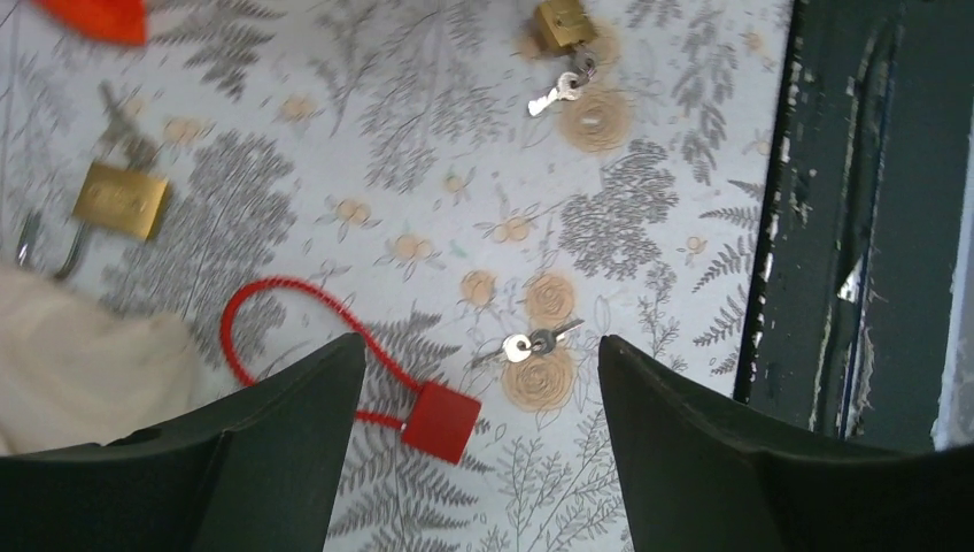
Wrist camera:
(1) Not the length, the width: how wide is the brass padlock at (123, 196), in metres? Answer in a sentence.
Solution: To grasp the brass padlock at (123, 196), the gripper must open about 0.038 metres.
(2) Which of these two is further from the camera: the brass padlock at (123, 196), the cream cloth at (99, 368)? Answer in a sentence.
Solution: Depth comparison of the brass padlock at (123, 196) and the cream cloth at (99, 368): the farther is the brass padlock.
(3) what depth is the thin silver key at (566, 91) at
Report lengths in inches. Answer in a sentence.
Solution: Relative to the camera, the thin silver key at (566, 91) sits at a depth of 10.9 inches.
